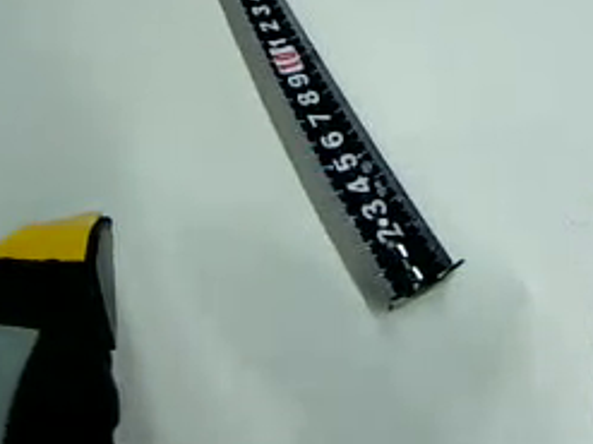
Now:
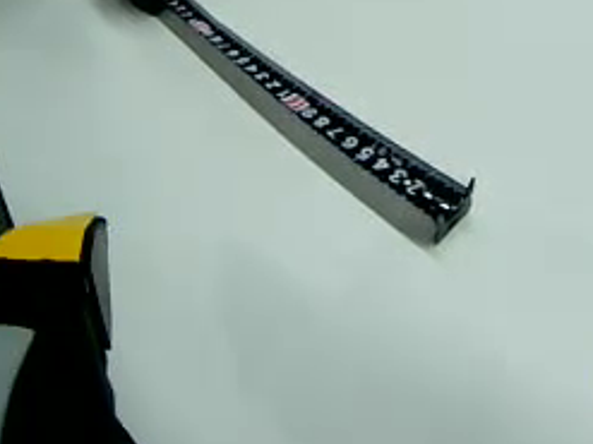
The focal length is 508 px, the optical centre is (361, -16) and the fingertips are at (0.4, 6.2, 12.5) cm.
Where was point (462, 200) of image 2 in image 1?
[440, 274]
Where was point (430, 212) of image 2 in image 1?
[394, 278]
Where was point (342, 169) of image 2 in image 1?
[309, 174]
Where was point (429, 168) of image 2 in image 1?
[415, 215]
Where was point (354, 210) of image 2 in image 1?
[308, 229]
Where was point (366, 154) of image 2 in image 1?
[345, 164]
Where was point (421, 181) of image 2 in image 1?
[400, 227]
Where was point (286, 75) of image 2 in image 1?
[289, 16]
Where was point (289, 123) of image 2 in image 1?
[268, 85]
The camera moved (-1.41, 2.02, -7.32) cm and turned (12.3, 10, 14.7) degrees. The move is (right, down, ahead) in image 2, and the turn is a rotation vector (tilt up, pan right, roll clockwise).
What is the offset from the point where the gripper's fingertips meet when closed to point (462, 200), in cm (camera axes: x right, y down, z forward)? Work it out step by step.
Match in image 1: (440, 274)
Lens distortion: large, but it mostly cancels out here
Corrected for the turn = (440, 274) rotated by (-12.3, -10, -14.7) degrees = (452, 405)
Parallax in y = 405 - 200 = 205 px
Pixels from centre = 405 - (-16) = 421 px
Depth = (focal length · move down - pixels from centre · move ahead) / parallax = (508 · 2.02 - 421 · (-7.32)) / 205 = (1026.16 - (-3081.72)) / 205 = 4107.88 / 205 = 20.0 cm
Right of the camera ≈ 4.3 cm
Down from the camera ≈ 9.2 cm
Offset = (right, down, depth) - fingertips = (4.3, 9.2, 20.0) - (0.4, 6.2, 12.5) = (3.9, 3.0, 7.5) cm
If I closed now, would that point be between the fingertips? no
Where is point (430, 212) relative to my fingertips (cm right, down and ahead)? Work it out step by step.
Match in image 1: (394, 278)
Lens distortion: large, but it mostly cancels out here
Corrected for the turn = (394, 278) rotated by (-12.3, -10, -14.7) degrees = (405, 432)
Parallax in y = 432 - 212 = 220 px
Pixels from centre = 432 - (-16) = 448 px
Depth = (focal length · move down - pixels from centre · move ahead) / parallax = (508 · 2.02 - 448 · (-7.32)) / 220 = (1026.16 - (-3279.36)) / 220 = 4305.52 / 220 = 19.6 cm
Right of the camera ≈ 2.9 cm
Down from the camera ≈ 9.5 cm
Offset = (right, down, depth) - fingertips = (2.9, 9.5, 19.6) - (0.4, 6.2, 12.5) = (2.5, 3.3, 7.1) cm
If I closed now, would that point be between the fingertips? no
